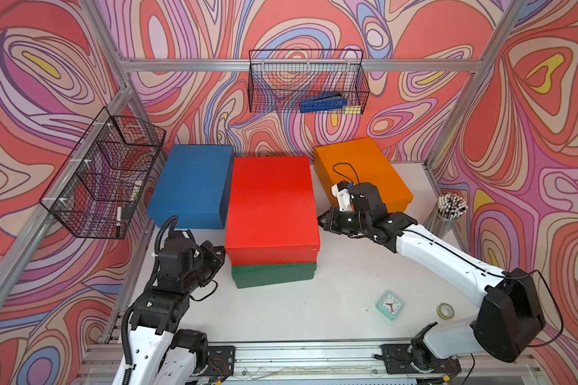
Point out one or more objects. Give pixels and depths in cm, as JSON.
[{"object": "small teal alarm clock", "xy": [388, 305], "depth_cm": 82.4}, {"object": "yellow item in back basket", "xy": [349, 109], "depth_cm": 85.7}, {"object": "aluminium horizontal back bar", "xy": [467, 66], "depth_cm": 91.7}, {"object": "metal cup of pencils", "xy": [449, 207], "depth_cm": 85.5}, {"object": "roll of clear tape", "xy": [445, 311], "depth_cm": 83.6}]
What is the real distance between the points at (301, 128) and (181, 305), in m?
0.827
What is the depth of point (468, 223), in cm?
101.9
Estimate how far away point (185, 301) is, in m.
0.533
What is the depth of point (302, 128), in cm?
113.6
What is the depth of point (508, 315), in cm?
41.3
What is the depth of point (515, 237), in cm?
79.7
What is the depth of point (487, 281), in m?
0.451
